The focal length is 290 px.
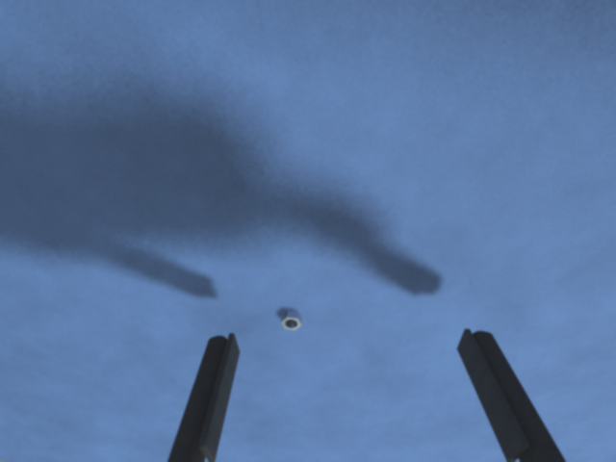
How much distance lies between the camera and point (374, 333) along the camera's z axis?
16.7cm

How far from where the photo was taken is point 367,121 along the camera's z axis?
10.4cm

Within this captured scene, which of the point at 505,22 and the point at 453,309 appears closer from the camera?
the point at 505,22

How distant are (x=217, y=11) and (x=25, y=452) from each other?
1.330 ft

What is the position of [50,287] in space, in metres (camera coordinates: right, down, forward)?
(-0.134, 0.029, 0.154)

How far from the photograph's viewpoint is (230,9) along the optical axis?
88 millimetres

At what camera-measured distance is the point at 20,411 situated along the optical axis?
230 millimetres

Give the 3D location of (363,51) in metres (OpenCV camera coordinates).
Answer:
(0.017, -0.056, 0.093)

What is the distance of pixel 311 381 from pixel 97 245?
0.488 ft

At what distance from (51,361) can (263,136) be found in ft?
0.69

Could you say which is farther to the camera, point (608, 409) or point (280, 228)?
point (608, 409)

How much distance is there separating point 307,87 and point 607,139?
0.11m

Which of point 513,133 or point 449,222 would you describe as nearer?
point 513,133

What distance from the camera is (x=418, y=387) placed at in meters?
0.20

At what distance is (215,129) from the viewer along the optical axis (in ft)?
0.35

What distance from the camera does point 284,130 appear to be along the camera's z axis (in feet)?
0.35

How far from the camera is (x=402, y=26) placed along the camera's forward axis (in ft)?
0.29
